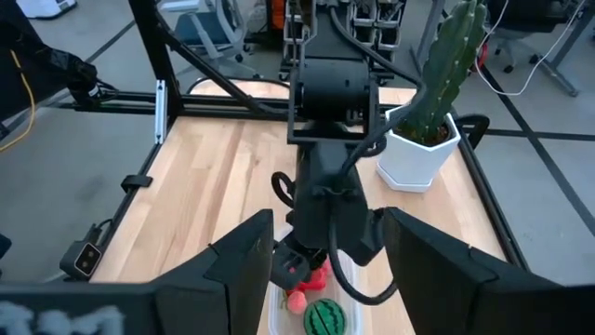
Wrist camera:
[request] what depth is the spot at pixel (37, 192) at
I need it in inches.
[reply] 64.7
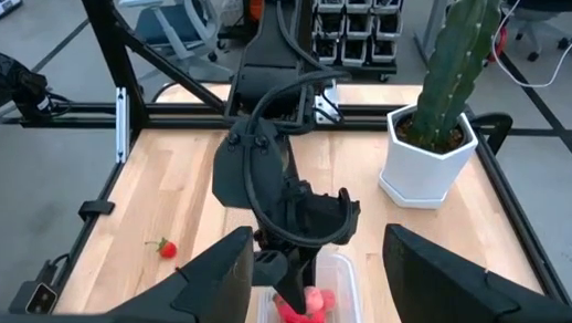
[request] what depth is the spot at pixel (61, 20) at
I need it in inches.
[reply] 130.6
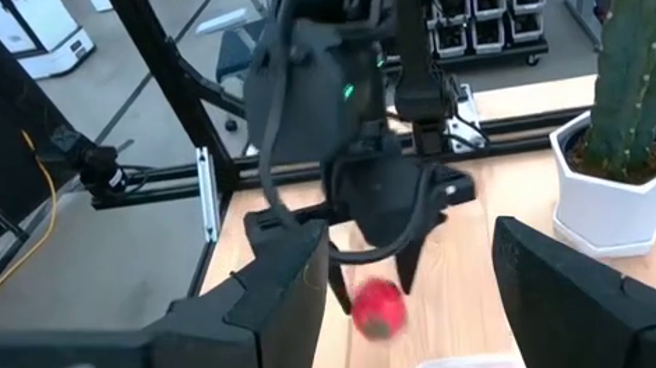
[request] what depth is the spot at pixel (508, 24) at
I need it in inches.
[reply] 84.3
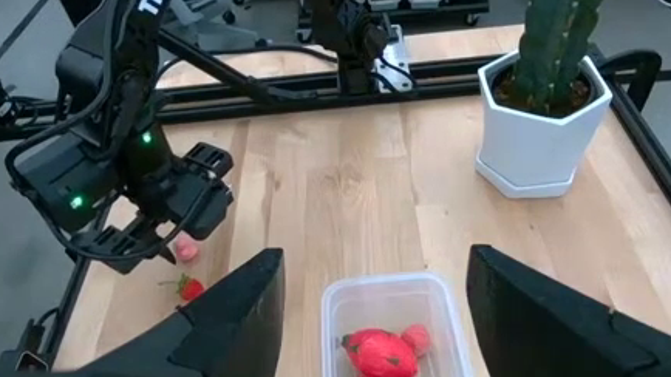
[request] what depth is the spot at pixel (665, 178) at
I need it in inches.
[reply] 24.1
